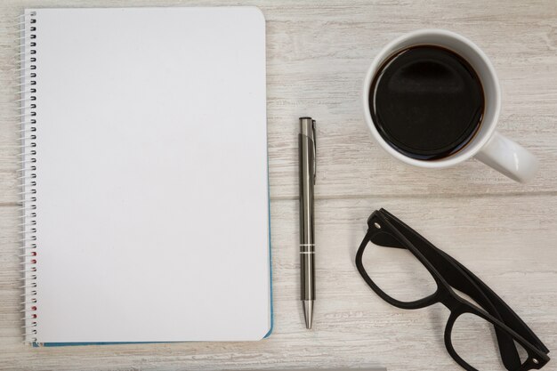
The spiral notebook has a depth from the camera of 575 millimeters.
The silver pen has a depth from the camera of 571 millimeters.
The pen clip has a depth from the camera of 575 millimeters.
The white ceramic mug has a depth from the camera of 514 millimeters.
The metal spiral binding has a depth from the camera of 575 millimeters.
